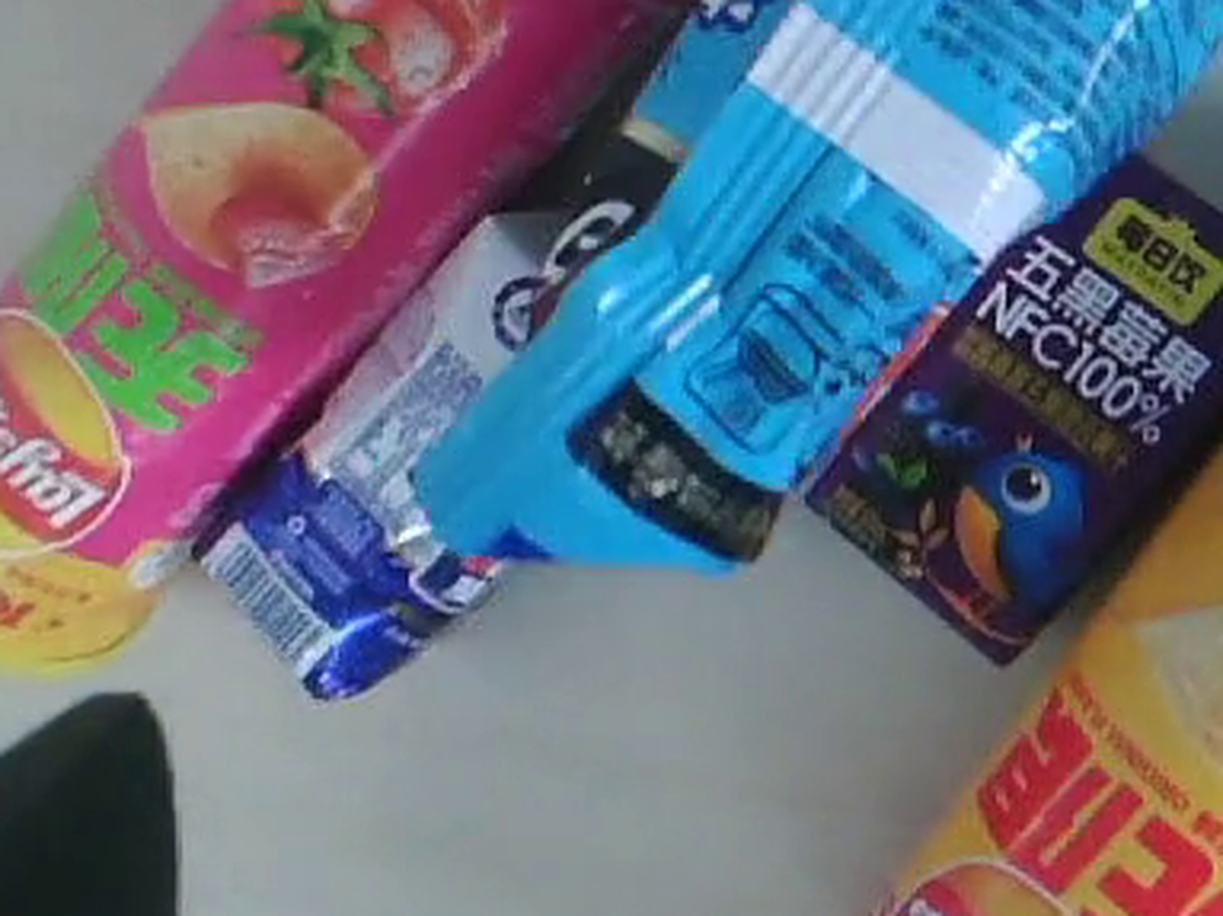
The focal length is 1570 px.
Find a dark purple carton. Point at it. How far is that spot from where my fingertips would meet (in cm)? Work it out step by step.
Where the fingertips would meet: at (725, 802), depth ≈ 12.0 cm
Dark purple carton: at (1103, 355), depth ≈ 27.9 cm
Forward = object depth - fingertip depth = 27.9 - 12.0 = 15.9 cm
Right of the fingertips ≈ 6.6 cm
Down from the fingertips ≈ -3.7 cm
Distance = sqrt(forward^2 + right^2 + down^2) = sqrt(15.9^2 + 6.6^2 + (-3.7)^2) = 17.6 cm
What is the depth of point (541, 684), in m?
0.357
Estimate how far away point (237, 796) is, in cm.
38.8
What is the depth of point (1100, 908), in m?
0.258
